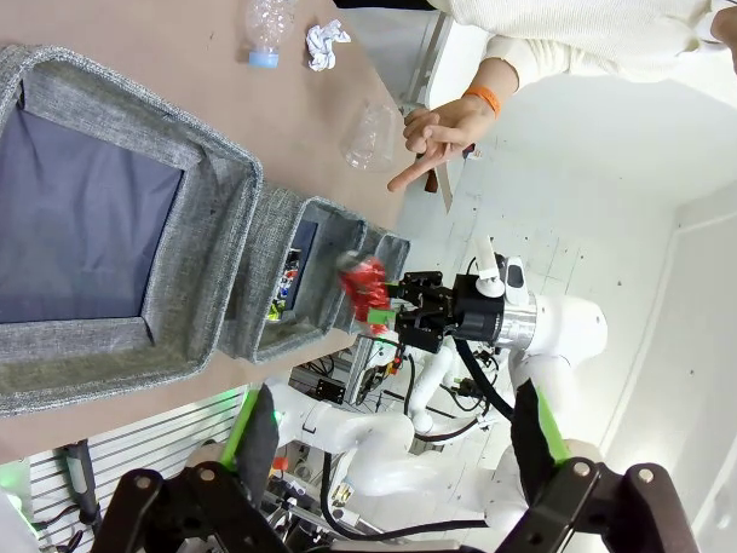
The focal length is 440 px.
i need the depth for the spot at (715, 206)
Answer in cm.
260.4
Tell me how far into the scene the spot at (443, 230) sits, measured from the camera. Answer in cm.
392.3
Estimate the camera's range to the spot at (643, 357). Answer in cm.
324.5
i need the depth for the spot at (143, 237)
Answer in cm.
38.4
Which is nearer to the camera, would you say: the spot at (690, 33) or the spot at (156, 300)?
spot at (156, 300)
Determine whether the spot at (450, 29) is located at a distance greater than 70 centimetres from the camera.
yes
